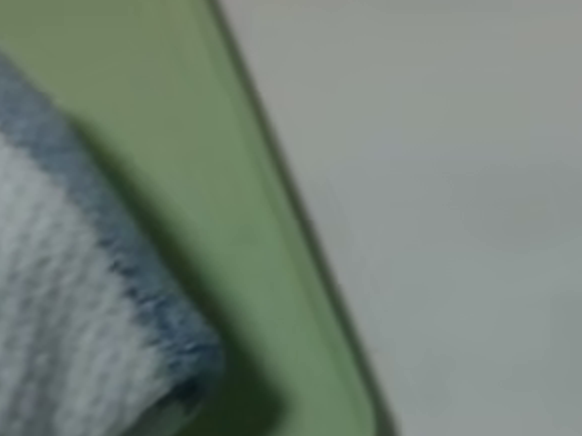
Could you estimate how much farther the tray at (x=233, y=199) is from the camera than the spot at pixel (x=305, y=431), in centimetres?
about 6.7 cm
Could you estimate how much farther the spot at pixel (x=191, y=191) is from the camera than the spot at pixel (x=7, y=153), in centimetres?
about 9.8 cm
Could you estimate how much farther the spot at pixel (x=395, y=5) is from the camera than the spot at pixel (x=431, y=419), in centimetres?
about 12.0 cm
Could you estimate how much farther the spot at pixel (x=189, y=203) is from the camera than the spot at pixel (x=359, y=381), in centimetres?
about 6.5 cm
How far would I have to move to get from the tray at (x=233, y=199) to the spot at pixel (x=431, y=419) in a straight line, in centimetres?
about 11.9 cm
Compute the norm of the vector from the spot at pixel (x=359, y=381) to the spot at pixel (x=189, y=203). (Unit: centimetres)
about 10.5 cm
